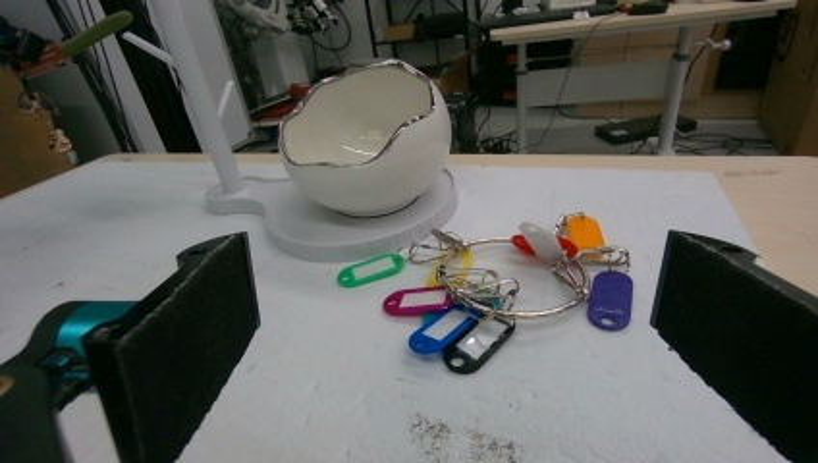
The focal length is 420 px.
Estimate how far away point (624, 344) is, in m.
0.211
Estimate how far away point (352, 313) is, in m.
0.259
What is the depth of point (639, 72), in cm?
174.7
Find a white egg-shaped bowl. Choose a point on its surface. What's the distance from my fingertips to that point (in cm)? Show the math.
Where the fingertips would meet: pixel (441, 255), depth ~ 11.2 cm
White egg-shaped bowl: pixel (365, 132), depth ~ 37.6 cm
Ahead = object depth - fingertip depth = 37.6 - 11.2 = 26.4 cm
Right of the fingertips ~ -4.7 cm
Down from the fingertips ~ -9.5 cm
Total distance = sqrt(ahead**2 + right**2 + down**2) = sqrt(26.4**2 + (-4.7)**2 + (-9.5)**2) = 28.4 cm
